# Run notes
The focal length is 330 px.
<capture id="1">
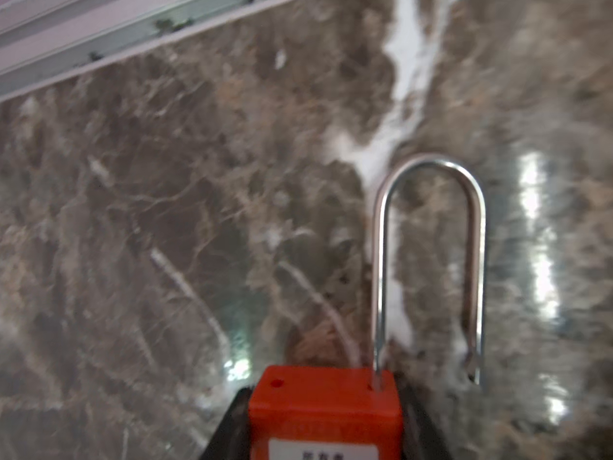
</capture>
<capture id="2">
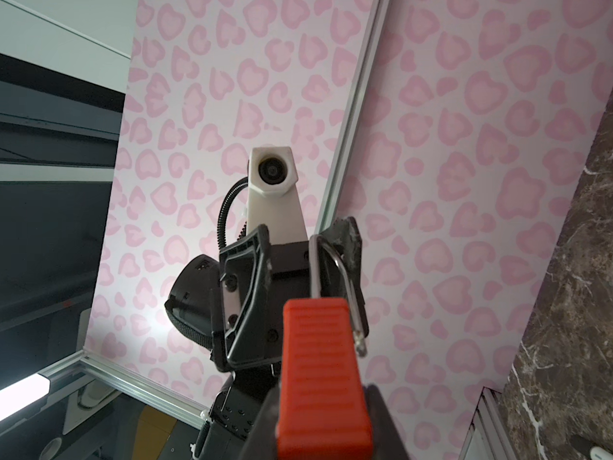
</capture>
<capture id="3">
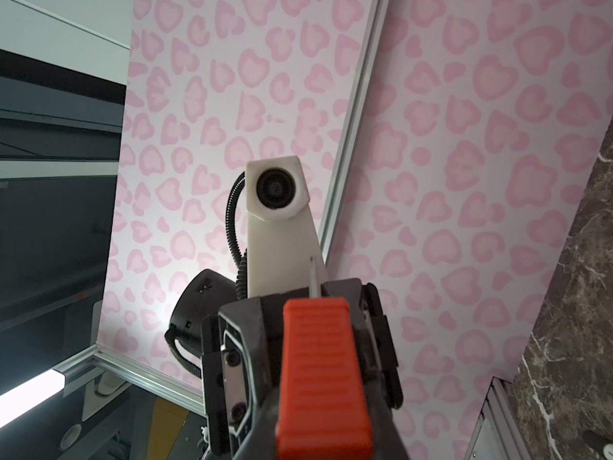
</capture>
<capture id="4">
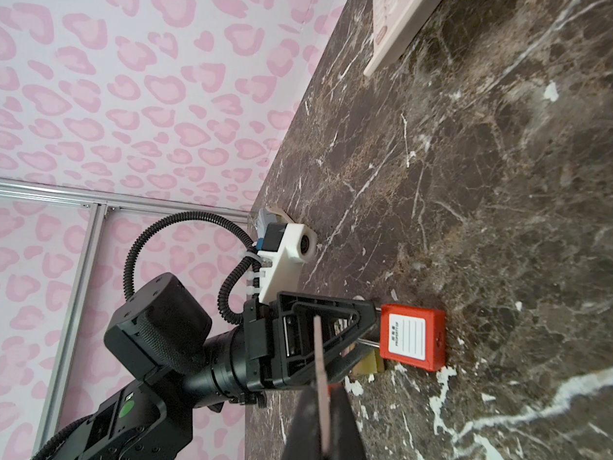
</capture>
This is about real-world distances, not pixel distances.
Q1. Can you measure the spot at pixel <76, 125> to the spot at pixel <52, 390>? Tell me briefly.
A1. Somewhere around 20.5in.

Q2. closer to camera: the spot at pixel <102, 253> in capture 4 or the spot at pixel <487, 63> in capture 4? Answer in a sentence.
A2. The nearer one is the spot at pixel <487, 63> in capture 4.

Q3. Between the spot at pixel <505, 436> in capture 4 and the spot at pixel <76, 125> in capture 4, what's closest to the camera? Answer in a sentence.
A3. The nearer one is the spot at pixel <505, 436> in capture 4.

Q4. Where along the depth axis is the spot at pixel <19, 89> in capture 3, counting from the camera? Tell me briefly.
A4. 81.4in or so.

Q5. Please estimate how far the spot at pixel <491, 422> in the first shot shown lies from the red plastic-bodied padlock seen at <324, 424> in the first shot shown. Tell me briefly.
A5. roughly 1.9in

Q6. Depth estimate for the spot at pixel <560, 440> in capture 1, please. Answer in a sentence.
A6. It's 3.4in away.

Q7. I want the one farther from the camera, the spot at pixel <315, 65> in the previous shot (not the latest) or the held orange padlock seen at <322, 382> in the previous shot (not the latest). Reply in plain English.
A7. The spot at pixel <315, 65> in the previous shot (not the latest), by depth.

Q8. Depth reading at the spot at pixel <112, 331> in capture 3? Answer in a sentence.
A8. Its depth is about 35.0in.

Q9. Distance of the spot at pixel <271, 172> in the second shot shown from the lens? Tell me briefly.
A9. About 9.9in from the camera.

